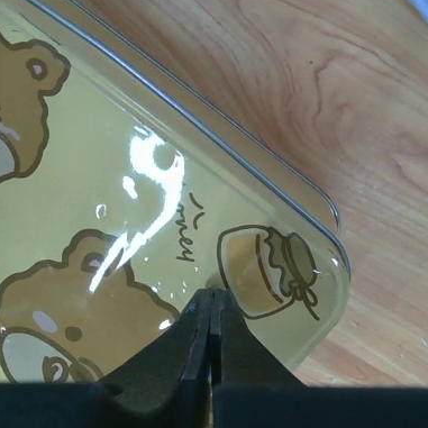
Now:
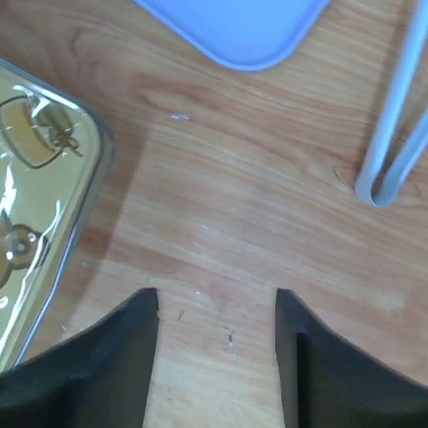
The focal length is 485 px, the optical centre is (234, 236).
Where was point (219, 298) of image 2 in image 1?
hidden
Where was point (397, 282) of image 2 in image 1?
out of view
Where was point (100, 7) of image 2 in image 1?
[375, 27]
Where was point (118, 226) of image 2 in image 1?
hidden
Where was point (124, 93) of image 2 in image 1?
[372, 159]
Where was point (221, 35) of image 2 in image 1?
out of view
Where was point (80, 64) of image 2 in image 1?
[321, 108]
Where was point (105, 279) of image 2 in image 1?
hidden
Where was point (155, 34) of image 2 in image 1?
out of view
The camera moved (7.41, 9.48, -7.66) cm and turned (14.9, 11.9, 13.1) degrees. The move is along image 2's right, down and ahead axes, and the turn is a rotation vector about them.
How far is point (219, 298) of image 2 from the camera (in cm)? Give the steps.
Same point in image 1: hidden, so can't triangulate
Depth ~ 30.0 cm
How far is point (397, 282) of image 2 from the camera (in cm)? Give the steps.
Same point in image 1: out of view, so can't triangulate
Depth ~ 31.5 cm
